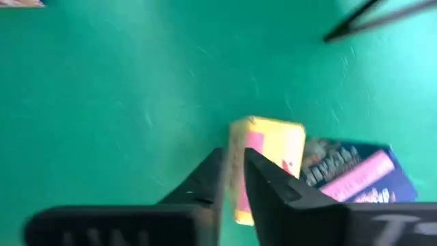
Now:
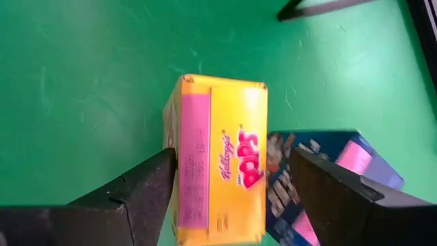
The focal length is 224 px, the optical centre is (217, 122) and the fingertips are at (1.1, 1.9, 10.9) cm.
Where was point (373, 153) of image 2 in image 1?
[396, 164]
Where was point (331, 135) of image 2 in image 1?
[365, 146]
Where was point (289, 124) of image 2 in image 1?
[336, 132]
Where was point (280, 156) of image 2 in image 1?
[324, 154]
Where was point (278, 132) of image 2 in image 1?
[326, 139]
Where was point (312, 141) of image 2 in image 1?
[353, 147]
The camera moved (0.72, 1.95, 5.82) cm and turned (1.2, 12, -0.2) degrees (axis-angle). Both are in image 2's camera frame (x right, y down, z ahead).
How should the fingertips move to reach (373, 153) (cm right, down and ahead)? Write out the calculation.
In image 1: (396, 164)
Lens distortion: small
Corrected for the turn = (396, 164) rotated by (-1.2, -12, 0.2) degrees = (330, 164)
Parallax in x = 330 - 373 = -43 px
Pixels from centre = 330 - 217 = 113 px
Depth = (focal length * move right - pixels from centre * move ahead) / parallax = (224 * 0.72 - 113 * 5.82) / (-43) = (161.28 - 657.66) / (-43) = -496.38 / (-43) = 11.5 cm
Right of the camera = (x - centre x) * depth / focal length = (373 - 217) * 11.5 / 224 = 8.0 cm
Down from the camera = (y - centre y) * depth / focal length = (153 - 122) * 11.5 / 224 = 1.6 cm
From the fingertips = (right, down, depth) - fingertips = (8.0, 1.6, 11.5) - (1.1, 1.9, 10.9) = (6.9, -0.3, 0.6) cm
If I closed now, would that point be between the fingertips? no
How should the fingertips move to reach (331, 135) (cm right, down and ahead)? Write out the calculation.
In image 1: (365, 146)
Lens distortion: small
Corrected for the turn = (365, 146) rotated by (-1.2, -12, 0.2) degrees = (305, 148)
Parallax in x = 305 - 331 = -26 px
Pixels from centre = 305 - 217 = 88 px
Depth = (focal length * move right - pixels from centre * move ahead) / parallax = (224 * 0.72 - 88 * 5.82) / (-26) = (161.28 - 512.16) / (-26) = -350.88 / (-26) = 13.5 cm
Right of the camera = (x - centre x) * depth / focal length = (331 - 217) * 13.5 / 224 = 6.9 cm
Down from the camera = (y - centre y) * depth / focal length = (135 - 122) * 13.5 / 224 = 0.8 cm
From the fingertips = (right, down, depth) - fingertips = (6.9, 0.8, 13.5) - (1.1, 1.9, 10.9) = (5.8, -1.1, 2.6) cm
If I closed now, would that point be between the fingertips? no
